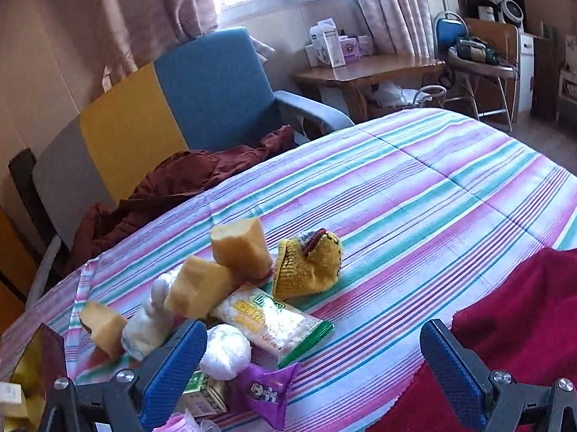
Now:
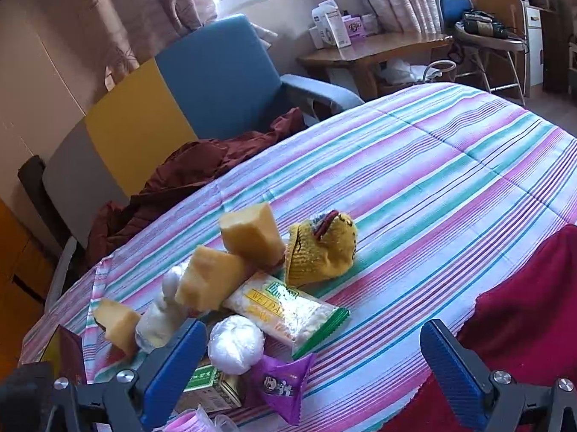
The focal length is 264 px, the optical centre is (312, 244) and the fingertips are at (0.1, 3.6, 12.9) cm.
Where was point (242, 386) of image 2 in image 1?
[228, 393]
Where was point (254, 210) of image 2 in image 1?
[245, 223]
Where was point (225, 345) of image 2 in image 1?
[215, 352]
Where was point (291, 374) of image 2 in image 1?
[277, 381]
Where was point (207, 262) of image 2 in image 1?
[199, 271]
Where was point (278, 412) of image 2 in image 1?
[264, 417]
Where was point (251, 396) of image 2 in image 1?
[236, 402]
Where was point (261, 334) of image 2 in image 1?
[248, 343]
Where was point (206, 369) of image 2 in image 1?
[193, 374]
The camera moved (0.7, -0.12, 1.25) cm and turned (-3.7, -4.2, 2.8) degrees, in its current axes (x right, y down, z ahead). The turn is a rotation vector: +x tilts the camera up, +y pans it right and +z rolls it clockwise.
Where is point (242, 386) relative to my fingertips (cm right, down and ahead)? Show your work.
In image 1: (228, 393)
Lens distortion: too large to triangulate
Estimated depth ≈ 18.1 cm
Right of the camera ≈ -5.6 cm
Down from the camera ≈ 11.3 cm
Offset = (right, down, depth) - fingertips = (-5.6, 11.3, 18.1) - (0.1, 3.6, 12.9) = (-5.7, 7.7, 5.2) cm
Between the fingers? no
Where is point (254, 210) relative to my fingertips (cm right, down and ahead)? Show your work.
In image 1: (245, 223)
Lens distortion: too large to triangulate
Estimated depth ≈ 26.8 cm
Right of the camera ≈ -6.1 cm
Down from the camera ≈ -3.5 cm
Offset = (right, down, depth) - fingertips = (-6.1, -3.5, 26.8) - (0.1, 3.6, 12.9) = (-6.2, -7.1, 13.9) cm
Between the fingers? no
